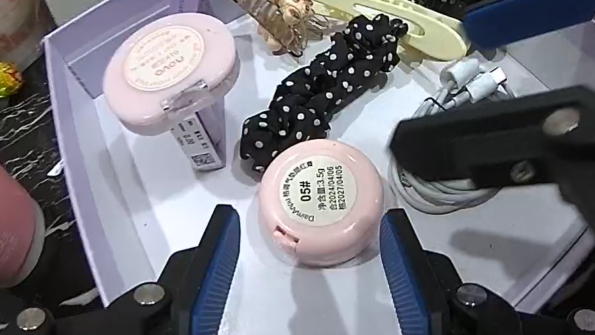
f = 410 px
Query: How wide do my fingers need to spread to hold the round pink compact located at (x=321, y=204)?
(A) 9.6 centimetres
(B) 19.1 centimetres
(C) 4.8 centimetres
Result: (C) 4.8 centimetres
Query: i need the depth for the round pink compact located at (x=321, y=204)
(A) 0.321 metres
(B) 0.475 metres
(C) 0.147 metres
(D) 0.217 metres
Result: (C) 0.147 metres
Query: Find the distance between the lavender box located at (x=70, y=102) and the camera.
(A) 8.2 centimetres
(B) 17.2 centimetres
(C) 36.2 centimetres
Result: (B) 17.2 centimetres
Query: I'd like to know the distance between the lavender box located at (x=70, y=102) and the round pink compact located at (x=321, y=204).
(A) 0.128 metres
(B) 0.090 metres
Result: (A) 0.128 metres
